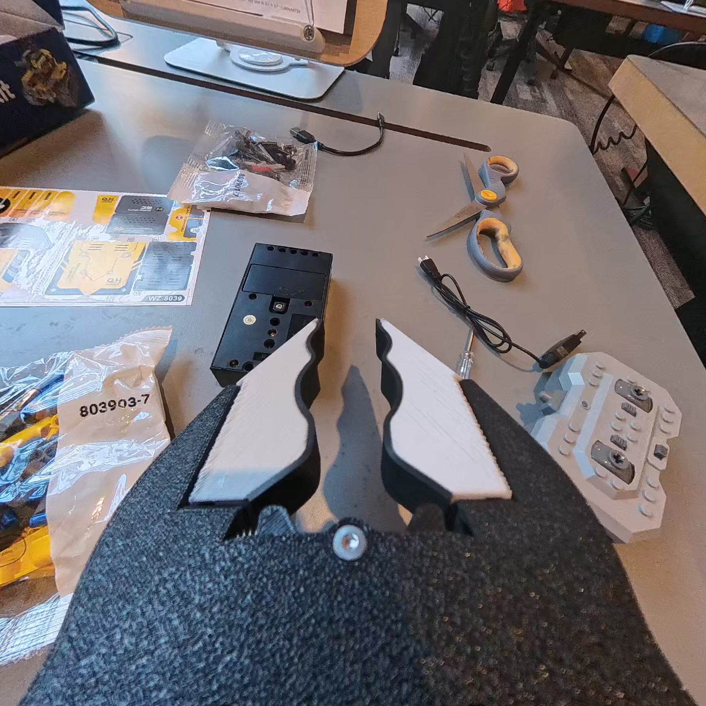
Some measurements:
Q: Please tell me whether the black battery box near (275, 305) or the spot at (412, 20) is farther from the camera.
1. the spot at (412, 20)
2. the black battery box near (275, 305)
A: 1
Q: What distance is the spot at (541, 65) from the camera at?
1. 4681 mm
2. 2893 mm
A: 2
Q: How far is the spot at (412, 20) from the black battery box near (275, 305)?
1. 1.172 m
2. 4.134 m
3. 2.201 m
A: 2
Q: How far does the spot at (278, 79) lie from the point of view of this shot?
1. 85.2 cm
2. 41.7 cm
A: 2
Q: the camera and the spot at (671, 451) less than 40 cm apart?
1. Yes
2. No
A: 1
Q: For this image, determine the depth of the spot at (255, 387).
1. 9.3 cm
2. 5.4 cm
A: 1
